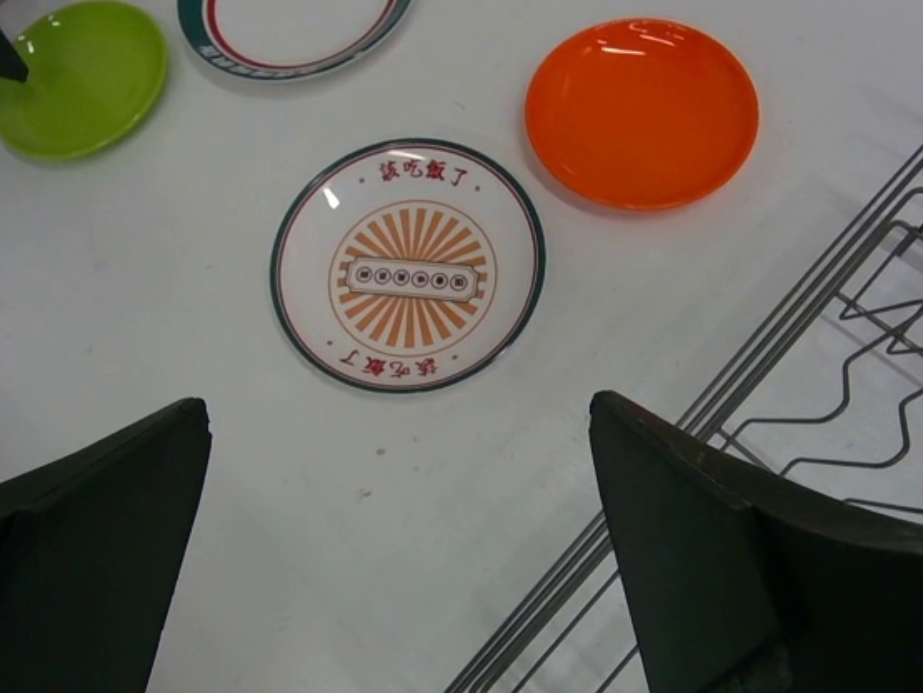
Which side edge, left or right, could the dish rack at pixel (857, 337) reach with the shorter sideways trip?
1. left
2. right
2
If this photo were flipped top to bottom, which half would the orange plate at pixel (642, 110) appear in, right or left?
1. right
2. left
1
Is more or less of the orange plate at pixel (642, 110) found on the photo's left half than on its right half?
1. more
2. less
2
